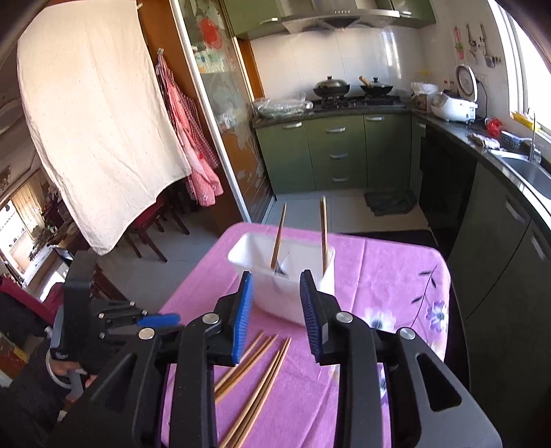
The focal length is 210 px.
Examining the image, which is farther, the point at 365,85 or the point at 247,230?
the point at 365,85

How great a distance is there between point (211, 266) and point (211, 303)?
11.4cm

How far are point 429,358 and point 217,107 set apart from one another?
142.3 centimetres

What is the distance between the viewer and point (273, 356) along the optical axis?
31.3 cm

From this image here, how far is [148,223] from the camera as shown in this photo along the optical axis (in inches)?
63.43

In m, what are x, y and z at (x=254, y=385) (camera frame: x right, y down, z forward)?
(-0.031, 0.258, 0.276)

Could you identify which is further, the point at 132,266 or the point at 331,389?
the point at 132,266

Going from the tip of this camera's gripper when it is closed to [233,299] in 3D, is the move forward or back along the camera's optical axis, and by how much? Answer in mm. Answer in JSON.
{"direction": "back", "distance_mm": 34}

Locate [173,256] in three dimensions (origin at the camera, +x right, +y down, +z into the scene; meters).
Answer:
(-0.930, 0.266, 1.798)

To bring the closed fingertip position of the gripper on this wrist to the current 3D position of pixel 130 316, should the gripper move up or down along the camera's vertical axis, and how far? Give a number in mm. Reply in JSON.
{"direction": "down", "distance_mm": 80}

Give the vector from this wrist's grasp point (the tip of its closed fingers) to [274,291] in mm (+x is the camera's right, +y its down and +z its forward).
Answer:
(0, 53, 160)

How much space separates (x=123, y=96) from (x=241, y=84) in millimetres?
999

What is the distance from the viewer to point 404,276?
0.360m

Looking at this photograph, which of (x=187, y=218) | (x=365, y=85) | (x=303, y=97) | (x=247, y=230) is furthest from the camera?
(x=187, y=218)

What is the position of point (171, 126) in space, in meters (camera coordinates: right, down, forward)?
(-0.601, -0.591, 1.042)

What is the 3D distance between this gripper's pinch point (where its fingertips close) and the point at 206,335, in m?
0.066

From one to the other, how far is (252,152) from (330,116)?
0.681m

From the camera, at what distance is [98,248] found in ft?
2.383

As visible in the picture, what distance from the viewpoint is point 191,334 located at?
67 millimetres

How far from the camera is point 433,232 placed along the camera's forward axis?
117.4 cm

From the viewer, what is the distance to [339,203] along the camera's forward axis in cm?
180.4

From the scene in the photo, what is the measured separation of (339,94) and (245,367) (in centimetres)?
183.9

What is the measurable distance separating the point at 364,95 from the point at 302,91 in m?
0.602

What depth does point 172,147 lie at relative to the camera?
1108 millimetres

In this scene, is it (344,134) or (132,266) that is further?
(132,266)

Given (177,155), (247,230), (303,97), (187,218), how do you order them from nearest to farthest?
(247,230), (177,155), (303,97), (187,218)

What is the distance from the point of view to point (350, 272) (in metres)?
0.410
